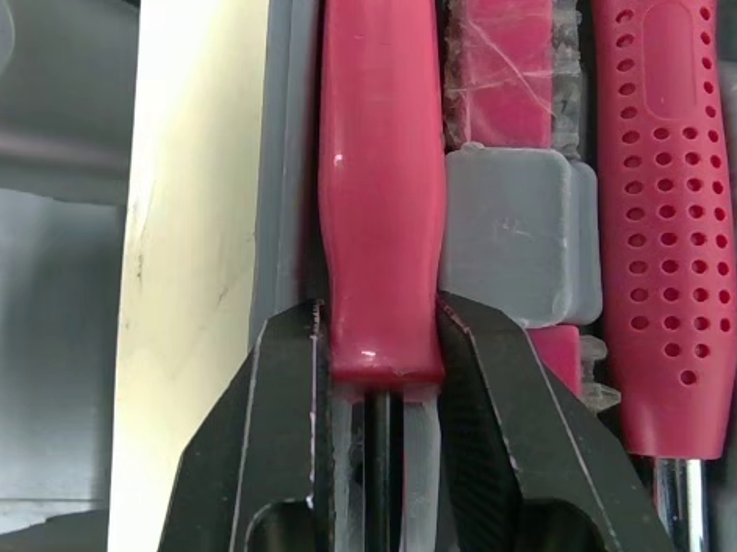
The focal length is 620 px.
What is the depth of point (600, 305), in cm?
10.5
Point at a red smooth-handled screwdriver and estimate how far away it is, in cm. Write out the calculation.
Location: (381, 114)
Opposite edges: (330, 290), (435, 290)
Span in pixels = 435 - 330 = 105 px
True span ~ 1.6 cm
Depth = focal length * true span / span in pixels = 620 * 1.6 / 105 = 9.4 cm
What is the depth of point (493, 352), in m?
0.078
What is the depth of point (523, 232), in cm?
10.3
